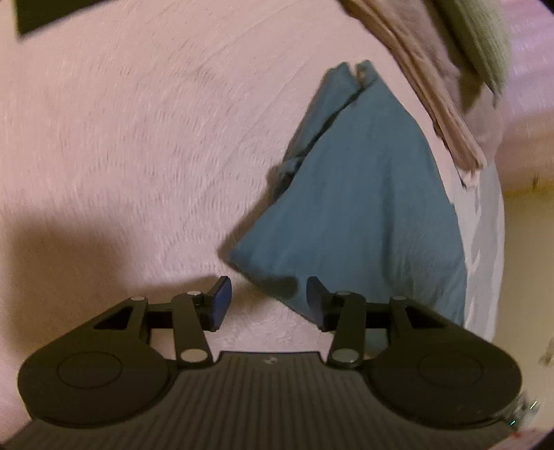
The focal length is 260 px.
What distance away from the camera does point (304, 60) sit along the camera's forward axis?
22.4 cm

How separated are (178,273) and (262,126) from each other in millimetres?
125

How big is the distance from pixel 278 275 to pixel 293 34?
0.248 meters

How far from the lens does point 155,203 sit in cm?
14.2

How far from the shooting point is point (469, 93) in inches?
13.99

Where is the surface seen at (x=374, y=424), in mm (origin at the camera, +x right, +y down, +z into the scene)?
(20, 40, 39)

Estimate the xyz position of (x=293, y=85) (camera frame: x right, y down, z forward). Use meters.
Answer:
(0.018, -0.133, 0.212)

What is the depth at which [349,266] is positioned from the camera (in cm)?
22.8

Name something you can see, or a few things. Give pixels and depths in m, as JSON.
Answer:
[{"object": "pink textured bedspread", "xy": [122, 137], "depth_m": 0.131}, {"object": "teal garment", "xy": [359, 193], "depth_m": 0.239}]

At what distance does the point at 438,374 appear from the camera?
4.8 centimetres

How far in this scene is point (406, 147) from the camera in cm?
28.9

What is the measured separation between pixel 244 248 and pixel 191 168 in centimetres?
6.4

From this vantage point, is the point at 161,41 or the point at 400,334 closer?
the point at 400,334

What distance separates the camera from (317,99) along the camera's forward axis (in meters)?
0.226

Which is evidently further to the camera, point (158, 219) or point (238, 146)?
point (238, 146)

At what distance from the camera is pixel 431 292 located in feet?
1.052

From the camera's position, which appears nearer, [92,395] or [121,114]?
[92,395]

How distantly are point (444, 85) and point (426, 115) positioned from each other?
78mm
